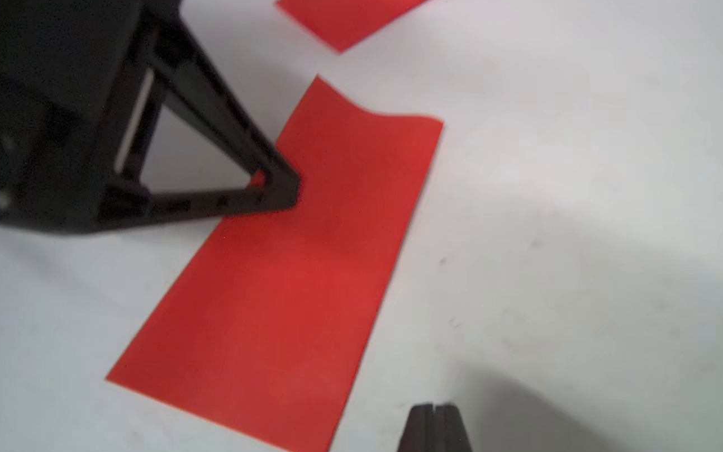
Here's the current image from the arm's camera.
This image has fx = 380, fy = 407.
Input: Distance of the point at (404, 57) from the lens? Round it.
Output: Approximately 23 cm.
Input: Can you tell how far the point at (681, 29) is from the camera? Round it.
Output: Approximately 22 cm.
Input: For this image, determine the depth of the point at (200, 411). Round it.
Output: Approximately 14 cm.
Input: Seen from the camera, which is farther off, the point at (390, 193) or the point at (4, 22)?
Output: The point at (390, 193).
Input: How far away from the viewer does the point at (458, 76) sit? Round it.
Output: Approximately 22 cm.
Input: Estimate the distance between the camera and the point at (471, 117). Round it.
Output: Approximately 20 cm.
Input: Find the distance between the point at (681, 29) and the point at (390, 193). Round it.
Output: Approximately 23 cm.
